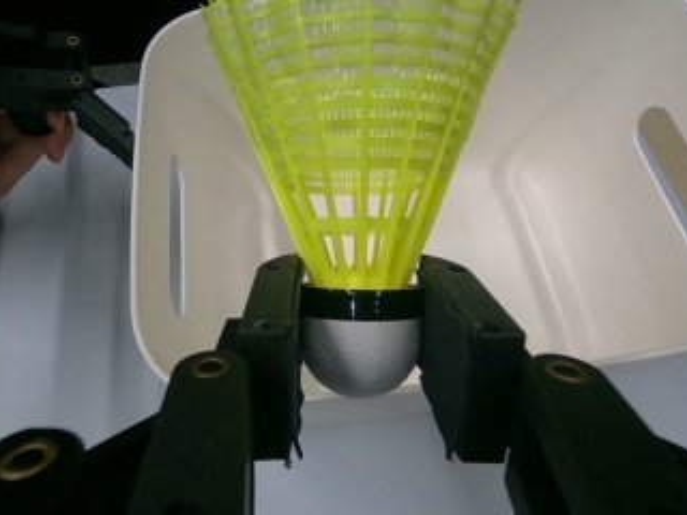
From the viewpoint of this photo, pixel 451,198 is 13.6 in away.
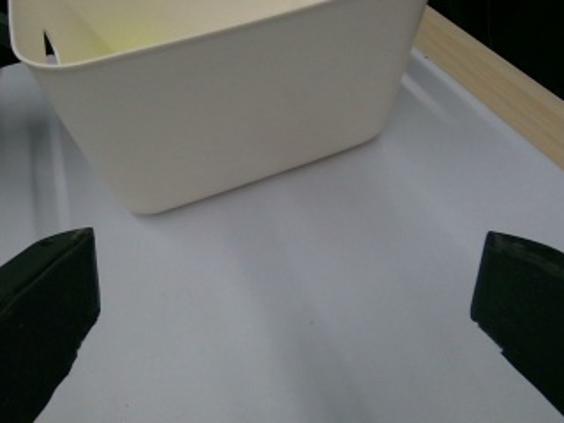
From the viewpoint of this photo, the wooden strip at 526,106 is 16.1 in away.
